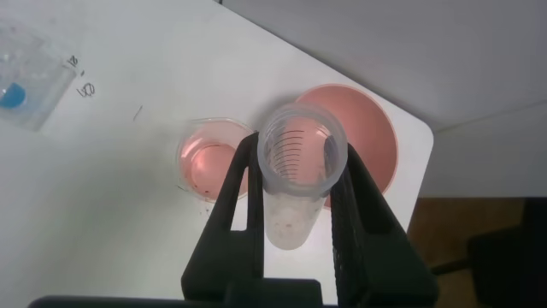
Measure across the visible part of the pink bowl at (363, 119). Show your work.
Physical span ≈ 13.3 cm
Edge pixels: (321, 86), (396, 165)
Span in pixels = √((396 − 321)² + (165 − 86)²) = 109 px
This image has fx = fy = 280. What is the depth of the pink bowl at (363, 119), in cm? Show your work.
Depth = focal length × physical span ÷ span in pixels = 280 × 13.3 ÷ 109 = 34.2 cm
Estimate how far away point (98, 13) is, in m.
0.343
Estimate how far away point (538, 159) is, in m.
0.435
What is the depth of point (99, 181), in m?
0.317
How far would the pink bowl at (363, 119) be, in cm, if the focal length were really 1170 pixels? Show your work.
Depth = focal length × physical span ÷ span in pixels = 1170 × 13.3 ÷ 109 = 142.8 cm
